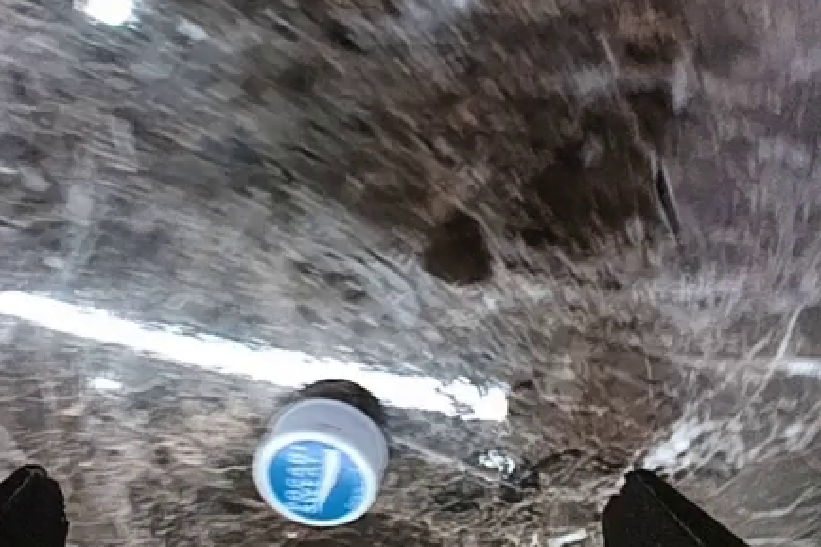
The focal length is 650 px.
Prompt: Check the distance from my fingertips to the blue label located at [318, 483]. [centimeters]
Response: Estimated at 5.3 cm.

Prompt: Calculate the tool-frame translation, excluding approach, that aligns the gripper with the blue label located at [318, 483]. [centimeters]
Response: It's 0.5 cm to the left and 3.8 cm down.

